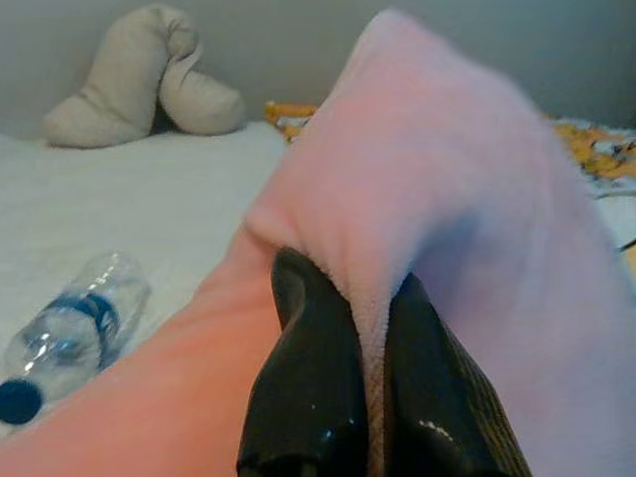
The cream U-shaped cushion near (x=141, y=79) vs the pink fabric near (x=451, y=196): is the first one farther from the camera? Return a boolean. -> True
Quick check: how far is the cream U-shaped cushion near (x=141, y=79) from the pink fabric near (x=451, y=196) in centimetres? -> Approximately 110.2 cm.
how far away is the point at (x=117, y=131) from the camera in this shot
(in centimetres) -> About 104.7 cm.
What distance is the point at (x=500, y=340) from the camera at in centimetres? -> Looks like 11.1 cm.
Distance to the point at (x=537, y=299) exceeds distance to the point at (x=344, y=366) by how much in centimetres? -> About 5.8 cm.
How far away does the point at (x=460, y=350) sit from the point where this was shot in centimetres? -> About 6.5 cm from the camera.
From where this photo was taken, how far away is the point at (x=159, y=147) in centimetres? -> Depth: 101.3 cm.
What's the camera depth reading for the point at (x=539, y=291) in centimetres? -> 12.1 cm or so.
